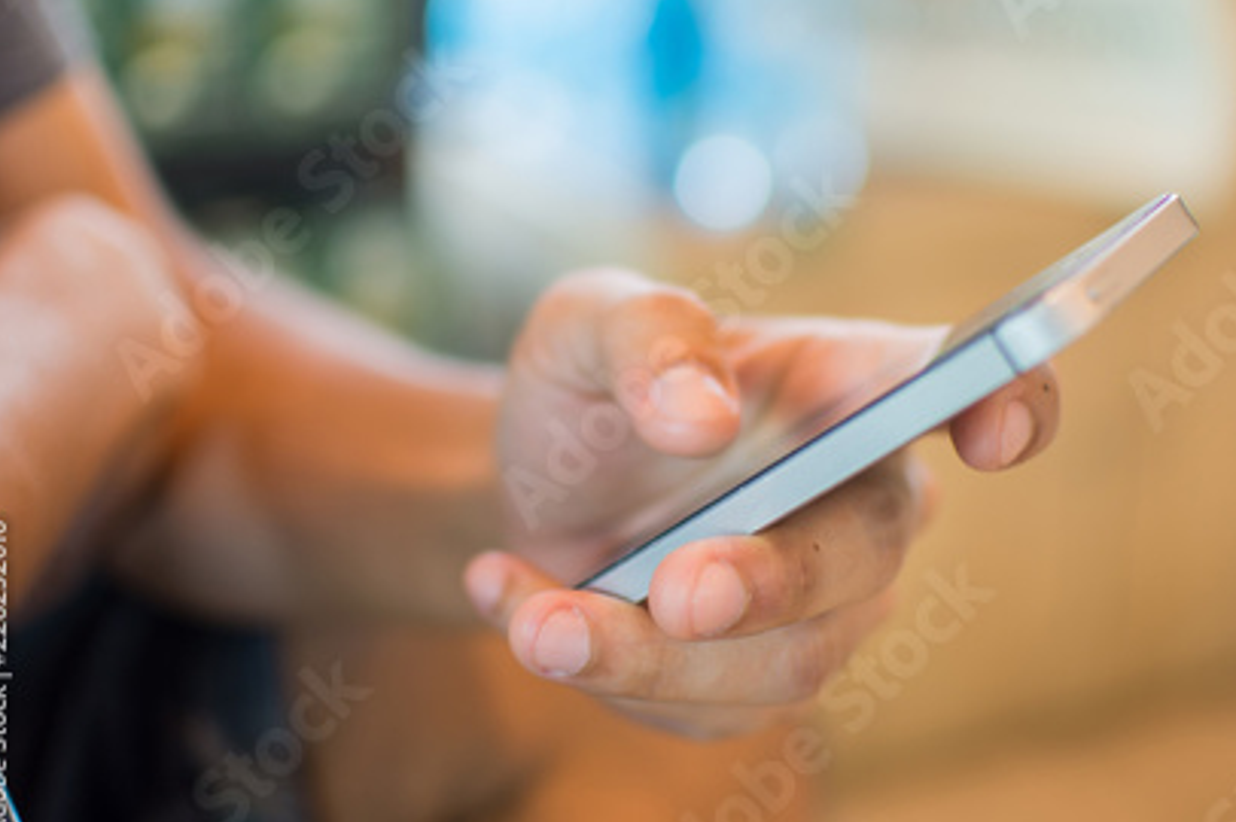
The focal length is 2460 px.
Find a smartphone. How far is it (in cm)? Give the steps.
Position in the image: (902, 397)
Edges: (579, 586), (1188, 220)
Apparent size = √((1188 − 579)² + (586 − 220)²) = 711 px
Real size ≈ 10.7 cm
Depth = focal length × real size / apparent size = 2460 × 10.7 / 711 = 37.0 cm
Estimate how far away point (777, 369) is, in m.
0.46
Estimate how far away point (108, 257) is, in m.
0.45
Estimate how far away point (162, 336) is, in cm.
45.1
